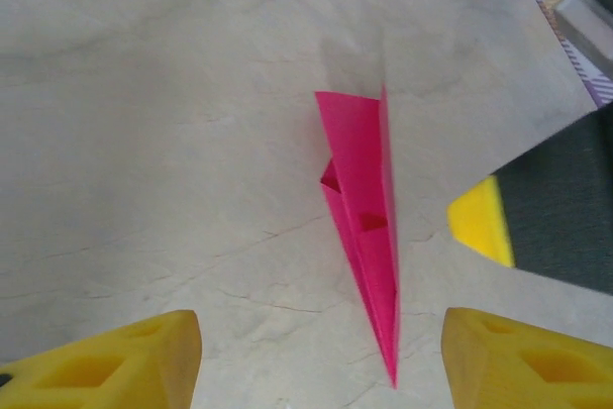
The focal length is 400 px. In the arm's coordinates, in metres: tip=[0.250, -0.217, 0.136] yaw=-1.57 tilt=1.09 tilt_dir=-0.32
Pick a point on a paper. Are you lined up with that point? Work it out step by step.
Paper: pixel (358, 177)
Spot straight below the gripper: (188, 374)
Error right in the picture ≈ 0.090 m
Error up in the picture ≈ 0.123 m
Picture right, in the arm's axes = (cos(yaw), sin(yaw)) = (cos(-1.57), sin(-1.57)) = (0.001, -1.000)
Picture up, in the arm's axes = (-sin(yaw), cos(yaw)) = (1.000, 0.001)
Move = error right * picture right + error up * picture up = 0.090 * (0.001, -1.000) + 0.123 * (1.000, 0.001) = (0.123, -0.090) m
New position = tip + move = (0.250, -0.217) + (0.123, -0.090) = (0.373, -0.307) m
Distance to move = sqrt(0.123^2 + (-0.090)^2) = 0.152 m
Lined up (within 0.02 m)? 0.152 >= 0.02, so no
